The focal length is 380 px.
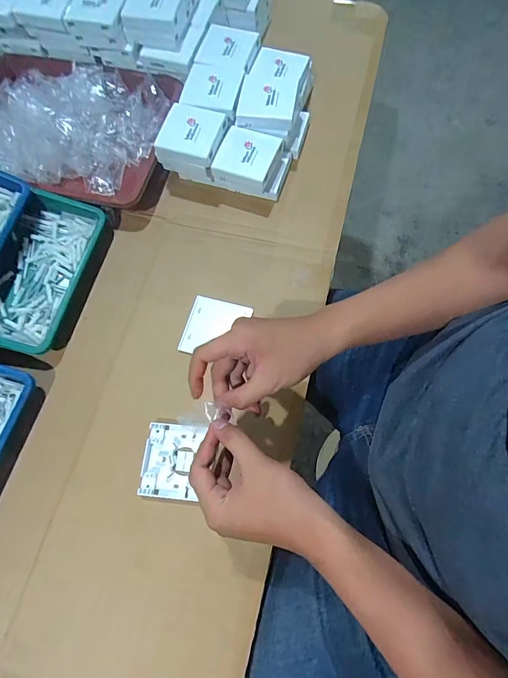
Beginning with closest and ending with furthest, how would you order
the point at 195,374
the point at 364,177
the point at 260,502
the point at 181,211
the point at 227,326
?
the point at 260,502 < the point at 195,374 < the point at 227,326 < the point at 181,211 < the point at 364,177

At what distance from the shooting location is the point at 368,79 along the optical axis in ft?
3.205

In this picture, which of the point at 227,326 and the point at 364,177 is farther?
the point at 364,177

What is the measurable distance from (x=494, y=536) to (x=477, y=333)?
167 millimetres

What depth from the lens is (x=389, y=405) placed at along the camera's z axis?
364mm

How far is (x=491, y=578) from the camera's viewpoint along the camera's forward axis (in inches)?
10.86

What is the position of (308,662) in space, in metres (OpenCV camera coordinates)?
(0.056, 0.333, 0.399)

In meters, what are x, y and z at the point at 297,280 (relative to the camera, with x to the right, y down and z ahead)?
(0.066, -0.087, 0.558)

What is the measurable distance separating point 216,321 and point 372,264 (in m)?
0.980

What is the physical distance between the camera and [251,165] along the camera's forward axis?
0.544 metres

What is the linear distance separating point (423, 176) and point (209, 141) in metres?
1.109

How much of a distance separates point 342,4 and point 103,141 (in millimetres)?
532

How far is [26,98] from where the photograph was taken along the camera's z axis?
600 mm

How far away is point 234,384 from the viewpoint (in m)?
0.409

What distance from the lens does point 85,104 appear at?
60.4cm

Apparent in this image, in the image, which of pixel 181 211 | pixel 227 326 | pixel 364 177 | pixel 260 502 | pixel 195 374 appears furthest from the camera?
pixel 364 177

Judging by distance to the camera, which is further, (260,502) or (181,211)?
(181,211)

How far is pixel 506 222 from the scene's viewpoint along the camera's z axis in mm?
387

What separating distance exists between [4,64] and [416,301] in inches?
30.60

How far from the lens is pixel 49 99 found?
0.597 meters

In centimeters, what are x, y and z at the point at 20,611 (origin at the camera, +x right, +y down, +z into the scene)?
(-27.1, 31.6, 45.2)

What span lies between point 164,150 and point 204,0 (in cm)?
29.5

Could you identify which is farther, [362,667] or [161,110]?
[161,110]
